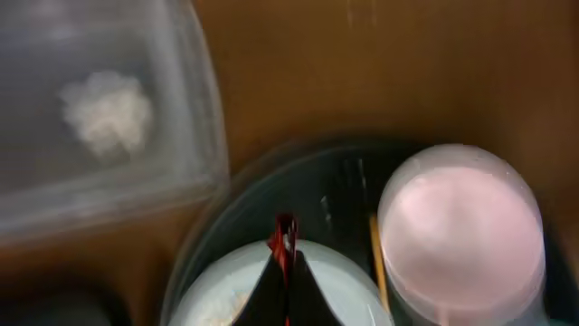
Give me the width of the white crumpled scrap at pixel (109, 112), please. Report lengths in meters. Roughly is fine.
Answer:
0.07 m.
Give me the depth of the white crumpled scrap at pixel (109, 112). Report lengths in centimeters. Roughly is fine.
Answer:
26 cm.
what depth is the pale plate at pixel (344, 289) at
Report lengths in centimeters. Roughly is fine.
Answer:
25 cm.
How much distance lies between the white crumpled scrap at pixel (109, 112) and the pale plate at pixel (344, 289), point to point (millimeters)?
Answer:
260 mm.
